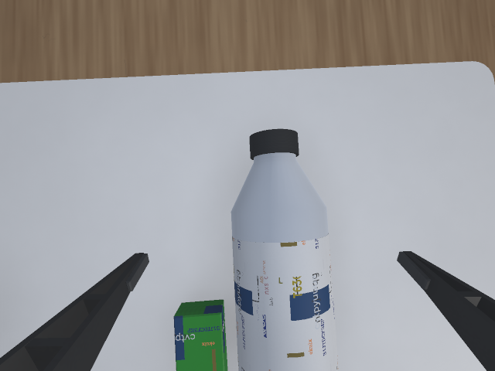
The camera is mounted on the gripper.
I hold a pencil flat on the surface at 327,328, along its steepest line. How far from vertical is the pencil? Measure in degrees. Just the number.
49
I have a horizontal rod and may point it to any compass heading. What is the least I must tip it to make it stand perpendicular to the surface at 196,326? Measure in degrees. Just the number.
90
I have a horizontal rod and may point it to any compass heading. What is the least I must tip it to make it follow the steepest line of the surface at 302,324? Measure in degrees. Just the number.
7
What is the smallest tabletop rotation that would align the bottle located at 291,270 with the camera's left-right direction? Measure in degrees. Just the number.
87
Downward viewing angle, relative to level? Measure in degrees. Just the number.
86
